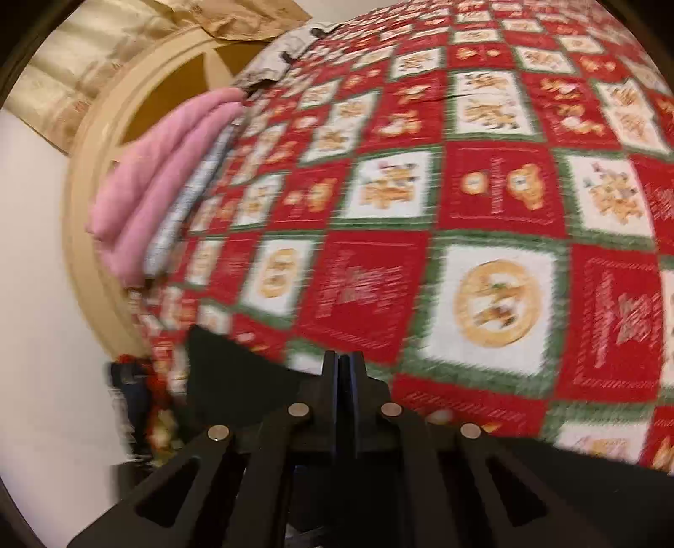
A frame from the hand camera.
Operator: From where this photo was taken, how far away is point [482, 270]? I need it in millimeters.
Robot: about 143 millimetres
Operator: camera to point [140, 400] distance pls
I need it in millimeters.
Robot: about 582 millimetres
Operator: So how far is point [357, 334] from point [282, 197]? I need it in millimeters.
Robot: about 202 millimetres
Operator: Could you tell me how far apart point [315, 369] and point [425, 388] really are? I need it in millimeters.
Robot: about 84 millimetres
Operator: How far is point [357, 334] from me, looking through this camera? I need it in millimeters.
Robot: about 178 millimetres
